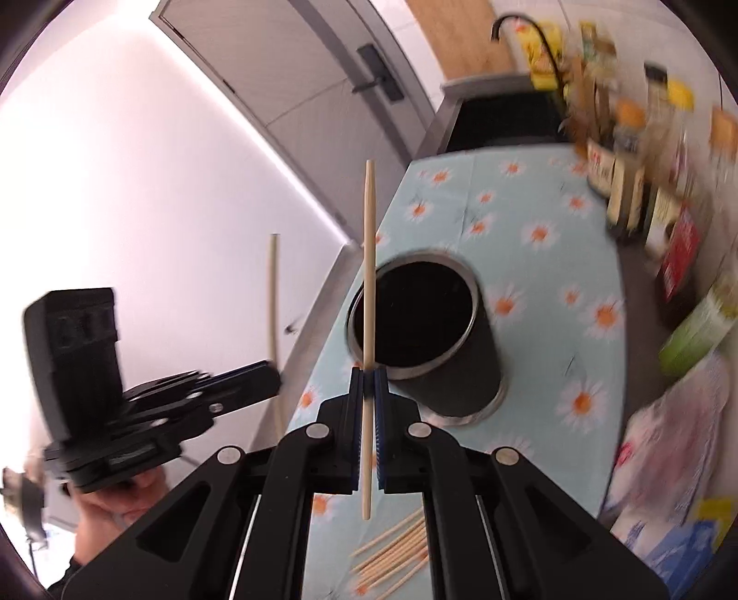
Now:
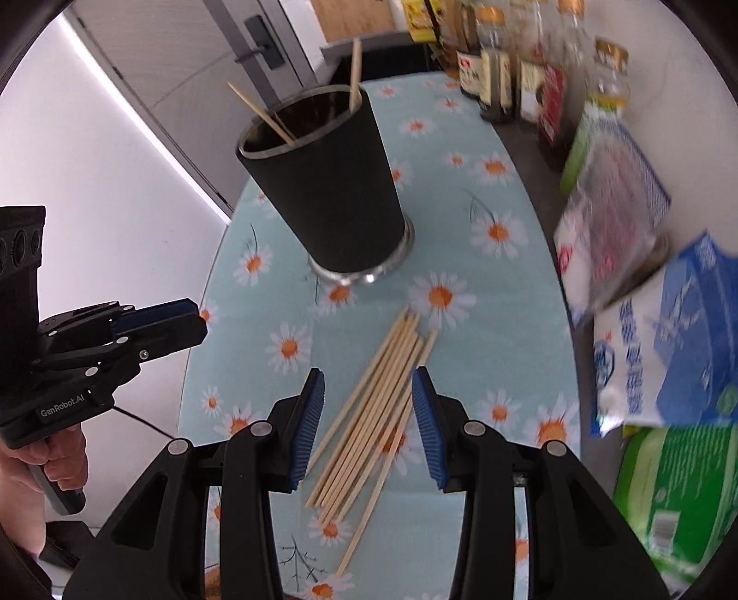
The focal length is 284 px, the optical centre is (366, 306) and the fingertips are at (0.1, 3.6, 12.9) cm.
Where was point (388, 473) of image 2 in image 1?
[418, 570]
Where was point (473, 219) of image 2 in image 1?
[566, 381]
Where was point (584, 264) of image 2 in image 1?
[632, 477]
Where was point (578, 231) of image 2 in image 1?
[642, 442]
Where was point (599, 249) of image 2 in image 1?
[647, 479]
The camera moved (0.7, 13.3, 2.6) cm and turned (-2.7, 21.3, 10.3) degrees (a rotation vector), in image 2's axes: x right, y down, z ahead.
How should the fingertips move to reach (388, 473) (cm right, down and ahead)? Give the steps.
In image 1: (418, 570)
Lens distortion: too large to triangulate
Depth ~ 20.3 cm
Right of the camera ~ 1.9 cm
Down from the camera ~ 13.7 cm
From the fingertips = (right, down, depth) - fingertips = (1.9, 13.7, 20.3) - (0.1, 3.6, 12.9) = (1.8, 10.1, 7.4) cm
Would the fingertips close on that exact spot? no
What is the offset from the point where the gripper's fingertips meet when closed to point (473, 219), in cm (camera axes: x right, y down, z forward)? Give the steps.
In image 1: (566, 381)
Lens distortion: too large to triangulate
Depth ~ 28.2 cm
Right of the camera ~ 11.6 cm
Down from the camera ~ -9.4 cm
From the fingertips = (right, down, depth) - fingertips = (11.6, -9.4, 28.2) - (0.1, 3.6, 12.9) = (11.5, -13.0, 15.3) cm
Would the fingertips close on that exact spot? no
